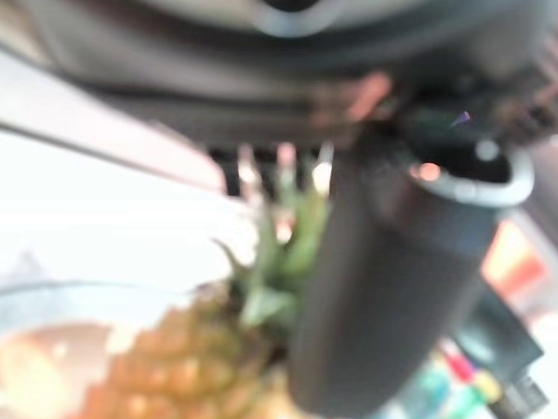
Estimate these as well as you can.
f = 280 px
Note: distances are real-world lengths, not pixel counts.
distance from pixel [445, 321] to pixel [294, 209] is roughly 7.3 centimeters
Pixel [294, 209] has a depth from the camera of 12.0 centimeters.
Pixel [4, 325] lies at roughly 13.6 centimeters from the camera.
